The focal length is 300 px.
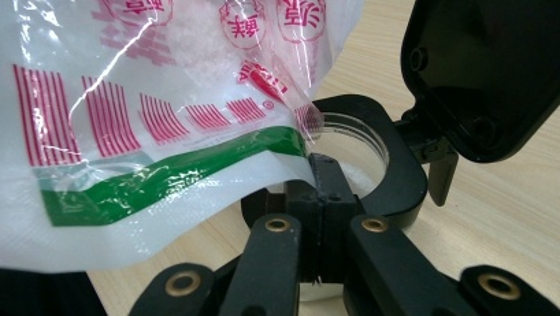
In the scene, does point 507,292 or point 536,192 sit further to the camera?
point 536,192

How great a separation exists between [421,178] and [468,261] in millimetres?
93

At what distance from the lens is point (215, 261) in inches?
7.39

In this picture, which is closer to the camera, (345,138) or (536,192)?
(345,138)

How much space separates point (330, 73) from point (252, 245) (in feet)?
0.886

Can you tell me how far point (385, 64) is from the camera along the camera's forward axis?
0.302 metres

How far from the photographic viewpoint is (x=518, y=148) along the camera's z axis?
8.6cm

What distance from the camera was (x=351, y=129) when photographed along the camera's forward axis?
14.2cm

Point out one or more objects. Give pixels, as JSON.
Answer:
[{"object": "open jar", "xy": [352, 155]}]

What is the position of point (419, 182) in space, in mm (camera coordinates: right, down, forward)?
(51, 9, 109)

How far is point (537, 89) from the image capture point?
3.03 inches

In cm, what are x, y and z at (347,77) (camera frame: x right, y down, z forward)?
(6.7, -8.1, 29.7)

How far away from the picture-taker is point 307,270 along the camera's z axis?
0.266 feet

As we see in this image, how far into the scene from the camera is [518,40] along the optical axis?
0.081 m

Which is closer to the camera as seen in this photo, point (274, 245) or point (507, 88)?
point (274, 245)

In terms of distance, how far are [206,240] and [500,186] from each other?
199 millimetres

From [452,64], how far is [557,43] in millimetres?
38

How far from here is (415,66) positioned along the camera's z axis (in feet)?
0.424
